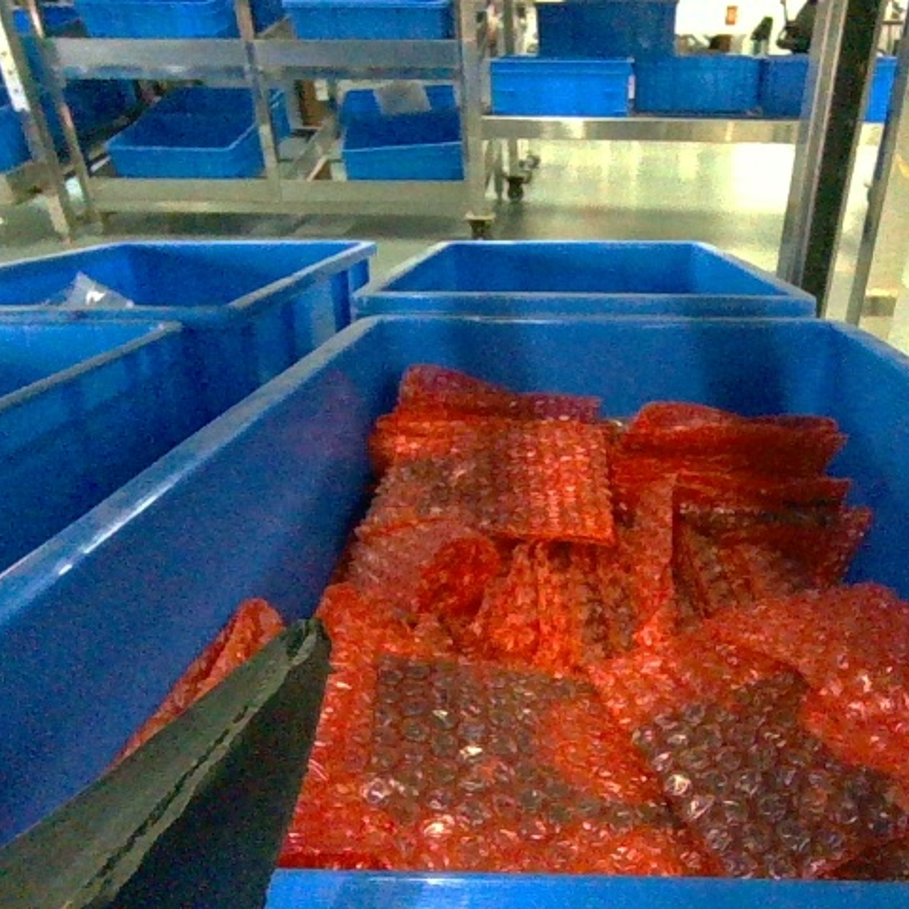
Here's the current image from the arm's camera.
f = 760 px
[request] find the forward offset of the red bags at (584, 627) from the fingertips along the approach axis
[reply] I'd say 0.181 meters.
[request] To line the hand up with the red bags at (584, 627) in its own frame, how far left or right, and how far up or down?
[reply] Move the gripper 0.001 meters to the left and 0.160 meters down.
